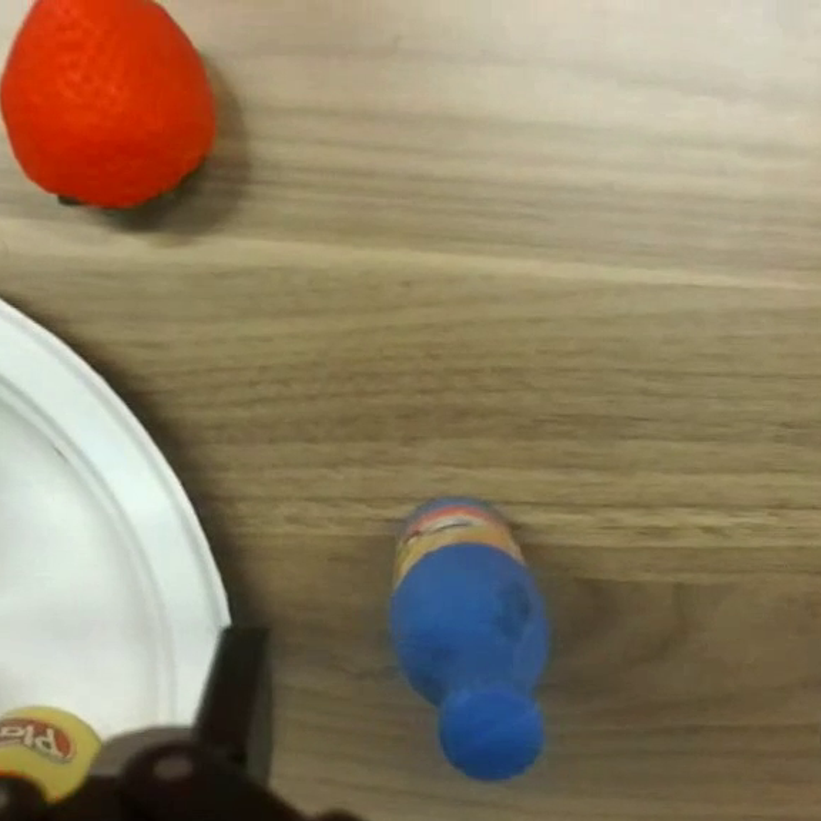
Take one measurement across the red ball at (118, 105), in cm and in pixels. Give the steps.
Real size ≈ 4.5 cm
Edge pixels: (0, 105), (215, 105)
Size in pixels = 215 - 0 = 215 px
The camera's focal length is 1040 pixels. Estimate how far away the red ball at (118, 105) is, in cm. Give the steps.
Depth = focal length · real size / size in pixels = 1040 · 4.5 / 215 = 21.8 cm
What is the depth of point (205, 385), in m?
0.268
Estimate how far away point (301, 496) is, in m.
0.273
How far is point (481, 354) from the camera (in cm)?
26.2
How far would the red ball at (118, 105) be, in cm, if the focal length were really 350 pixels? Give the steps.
Depth = focal length · real size / size in pixels = 350 · 4.5 / 215 = 7.3 cm
